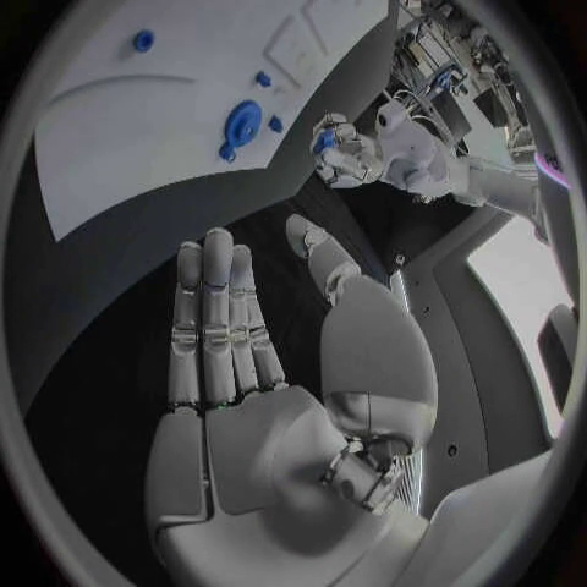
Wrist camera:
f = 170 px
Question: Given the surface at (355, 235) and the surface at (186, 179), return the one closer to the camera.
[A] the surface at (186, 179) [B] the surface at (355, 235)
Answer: A

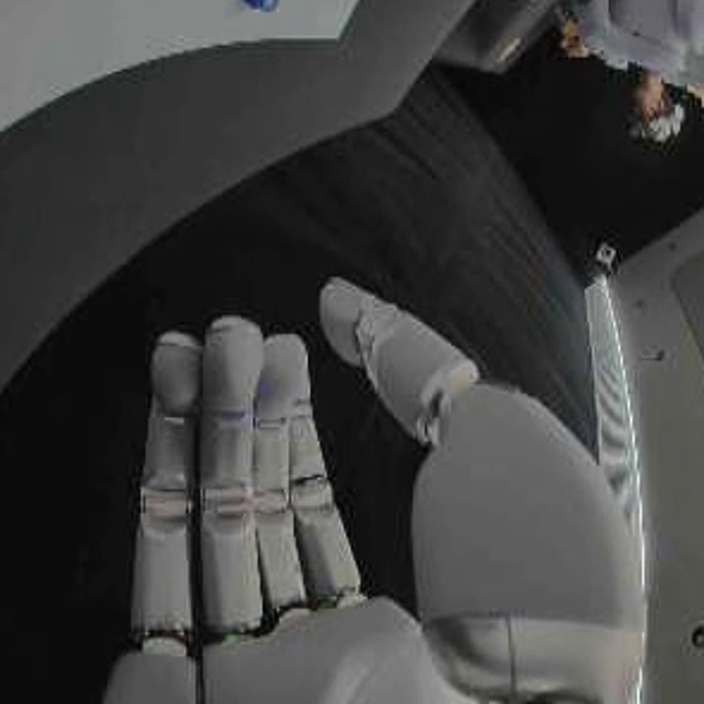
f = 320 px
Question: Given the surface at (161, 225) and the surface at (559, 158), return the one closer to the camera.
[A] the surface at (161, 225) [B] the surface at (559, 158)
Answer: A

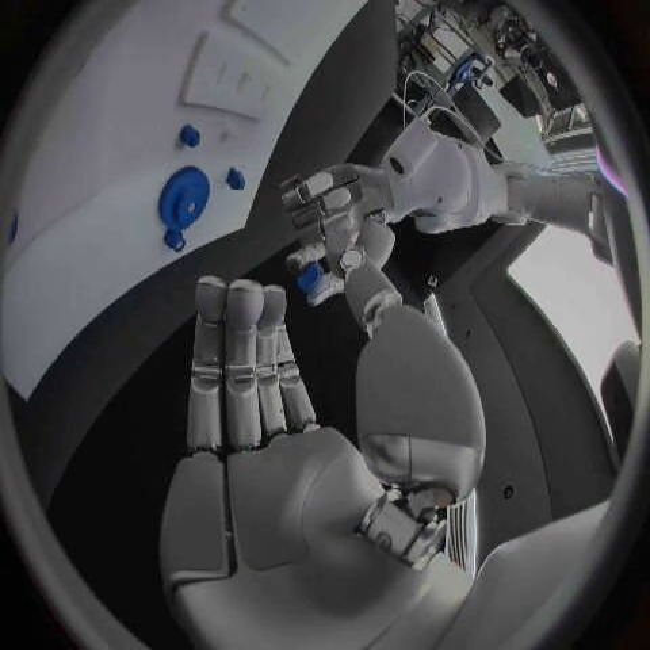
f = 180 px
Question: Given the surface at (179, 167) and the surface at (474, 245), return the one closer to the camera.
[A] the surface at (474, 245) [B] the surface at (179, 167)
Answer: B

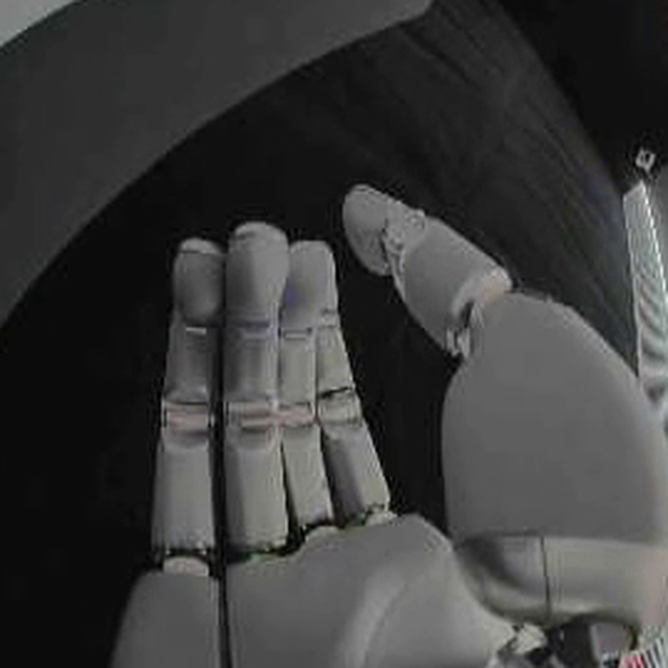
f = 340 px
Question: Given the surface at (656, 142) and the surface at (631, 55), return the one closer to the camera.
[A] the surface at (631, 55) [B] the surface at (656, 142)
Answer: A

